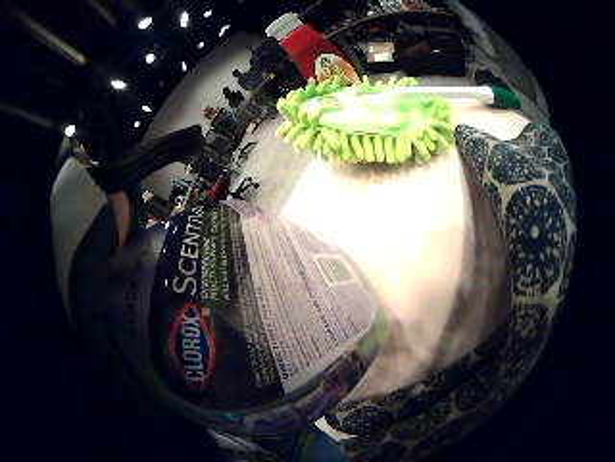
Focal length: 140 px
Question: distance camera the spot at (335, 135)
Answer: 0.12 m.

